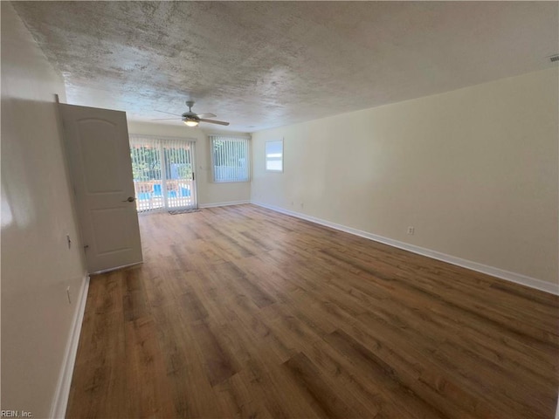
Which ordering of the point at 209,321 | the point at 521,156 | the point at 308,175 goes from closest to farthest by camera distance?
1. the point at 209,321
2. the point at 521,156
3. the point at 308,175

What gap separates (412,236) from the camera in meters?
3.70

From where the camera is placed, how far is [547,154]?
96.0 inches

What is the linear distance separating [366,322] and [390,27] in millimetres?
2417

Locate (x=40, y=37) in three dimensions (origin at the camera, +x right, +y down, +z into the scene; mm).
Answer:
(-1935, -1390, 1826)

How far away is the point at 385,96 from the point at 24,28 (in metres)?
3.82

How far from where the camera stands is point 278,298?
2.42 meters

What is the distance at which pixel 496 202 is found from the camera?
2.82m

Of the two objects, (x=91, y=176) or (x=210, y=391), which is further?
(x=91, y=176)

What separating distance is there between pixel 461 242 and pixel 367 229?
1.48 m

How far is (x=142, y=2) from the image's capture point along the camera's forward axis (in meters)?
1.41

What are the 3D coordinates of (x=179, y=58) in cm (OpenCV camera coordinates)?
(-97, -146, 219)

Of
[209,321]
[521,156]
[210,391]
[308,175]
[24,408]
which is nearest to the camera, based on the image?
[24,408]

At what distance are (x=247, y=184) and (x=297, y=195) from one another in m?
2.52

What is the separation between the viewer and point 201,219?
5.68 m

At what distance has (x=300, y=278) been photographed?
285cm

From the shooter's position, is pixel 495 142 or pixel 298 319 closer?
pixel 298 319

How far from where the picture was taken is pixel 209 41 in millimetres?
1893

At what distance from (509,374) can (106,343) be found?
118 inches

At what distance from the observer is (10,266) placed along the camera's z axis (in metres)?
0.96

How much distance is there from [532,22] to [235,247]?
12.9 ft

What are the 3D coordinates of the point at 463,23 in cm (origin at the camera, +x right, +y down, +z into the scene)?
(132, -134, 162)
